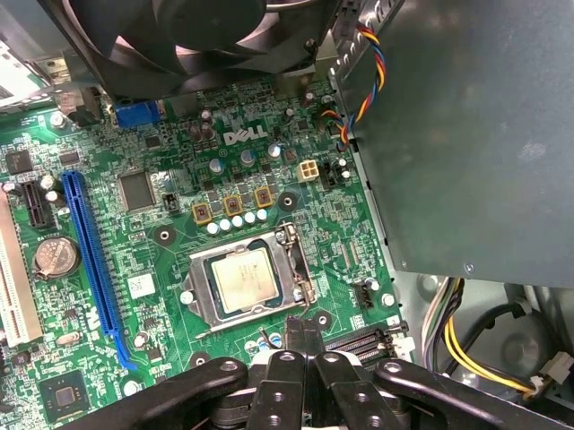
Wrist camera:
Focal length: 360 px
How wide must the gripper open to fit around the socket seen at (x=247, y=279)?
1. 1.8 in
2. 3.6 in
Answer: 1. 1.8 in
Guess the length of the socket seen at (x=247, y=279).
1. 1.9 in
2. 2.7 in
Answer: 2. 2.7 in
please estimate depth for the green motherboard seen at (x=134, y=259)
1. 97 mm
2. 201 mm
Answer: 2. 201 mm
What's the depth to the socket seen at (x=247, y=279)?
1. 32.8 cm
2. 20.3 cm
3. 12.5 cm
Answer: 2. 20.3 cm
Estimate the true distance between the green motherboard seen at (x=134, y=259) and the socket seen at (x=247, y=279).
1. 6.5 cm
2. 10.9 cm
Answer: 1. 6.5 cm
